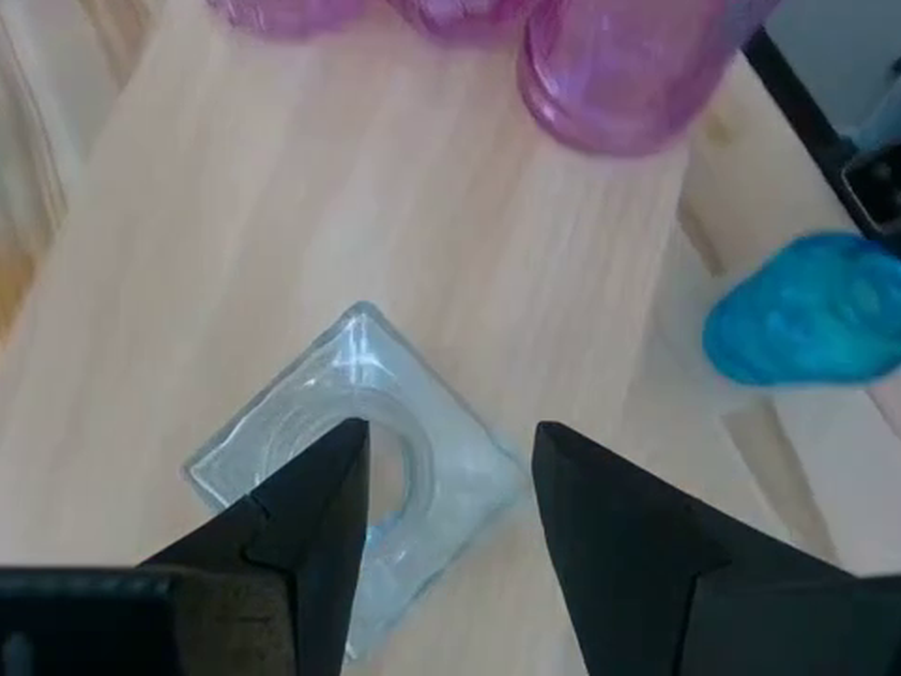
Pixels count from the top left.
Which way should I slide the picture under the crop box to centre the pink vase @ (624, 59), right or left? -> Left
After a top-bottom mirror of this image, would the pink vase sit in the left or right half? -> Right
